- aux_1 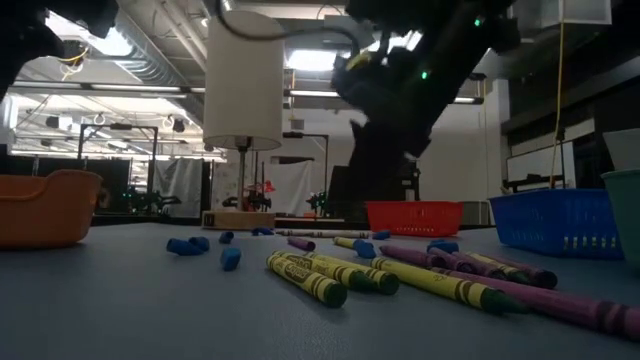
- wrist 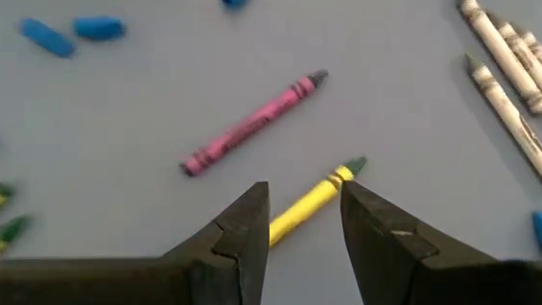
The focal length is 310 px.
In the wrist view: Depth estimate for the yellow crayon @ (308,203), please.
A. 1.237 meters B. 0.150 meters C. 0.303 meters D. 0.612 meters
B

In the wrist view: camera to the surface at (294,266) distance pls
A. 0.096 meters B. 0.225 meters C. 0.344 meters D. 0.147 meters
D

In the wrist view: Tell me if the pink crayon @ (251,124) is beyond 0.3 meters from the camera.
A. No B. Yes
A

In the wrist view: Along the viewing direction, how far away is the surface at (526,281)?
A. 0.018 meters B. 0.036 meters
B

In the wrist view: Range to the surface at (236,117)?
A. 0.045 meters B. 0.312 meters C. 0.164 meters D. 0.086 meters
C

